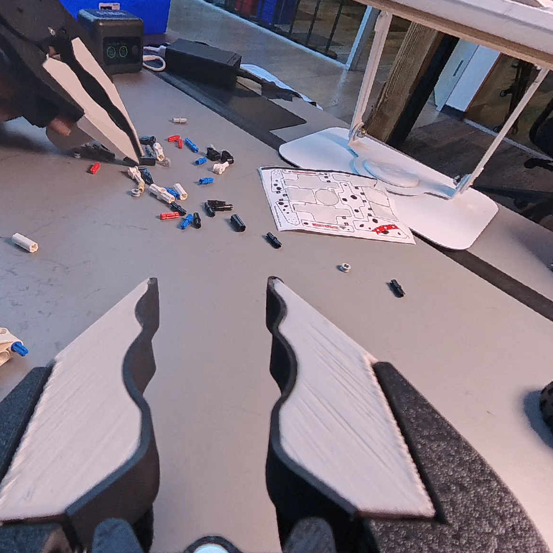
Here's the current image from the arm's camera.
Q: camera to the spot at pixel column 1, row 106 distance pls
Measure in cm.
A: 31.1 centimeters
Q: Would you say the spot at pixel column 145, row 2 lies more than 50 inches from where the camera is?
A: no
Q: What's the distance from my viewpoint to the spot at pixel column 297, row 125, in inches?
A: 21.6 inches
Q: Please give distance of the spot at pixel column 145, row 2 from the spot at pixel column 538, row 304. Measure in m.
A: 0.700 meters
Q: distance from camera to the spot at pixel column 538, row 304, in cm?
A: 36.8 centimeters
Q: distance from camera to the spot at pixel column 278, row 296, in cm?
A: 12.4 centimeters
